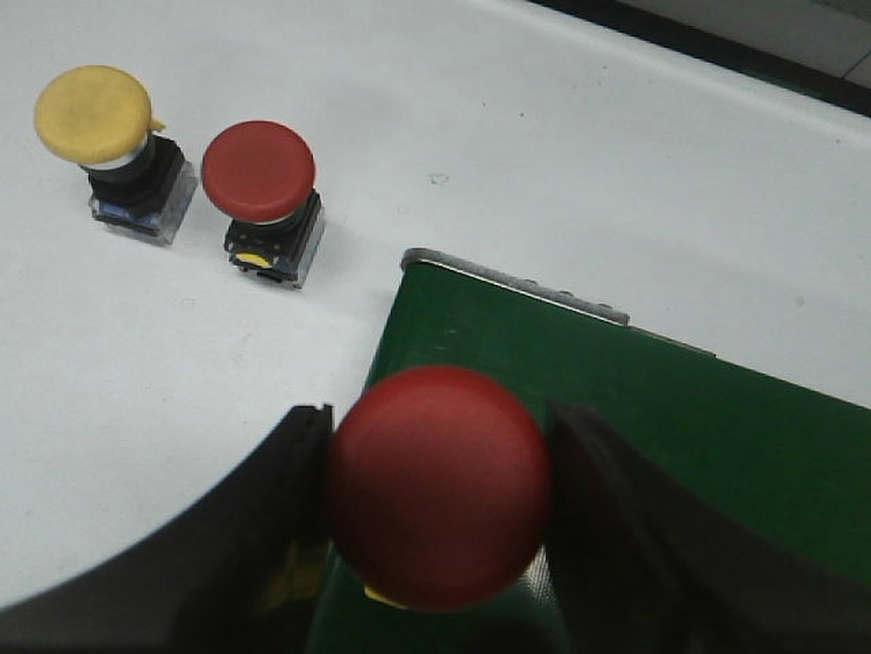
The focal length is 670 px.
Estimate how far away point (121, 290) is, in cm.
28.8
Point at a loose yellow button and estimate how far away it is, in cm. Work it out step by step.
Location: (102, 136)
Edge pixels: (40, 141), (146, 90)
Size in the image = √((146 - 40)² + (141 - 90)²) = 118 px
True size ≈ 3.8 cm
Depth = focal length × true size / size in the image = 670 × 3.8 / 118 = 21.6 cm
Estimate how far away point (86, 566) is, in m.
0.254
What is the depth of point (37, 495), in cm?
25.9
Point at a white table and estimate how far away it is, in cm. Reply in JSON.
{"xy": [545, 136], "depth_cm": 33.1}
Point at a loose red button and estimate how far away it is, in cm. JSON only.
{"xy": [263, 191], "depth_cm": 22.7}
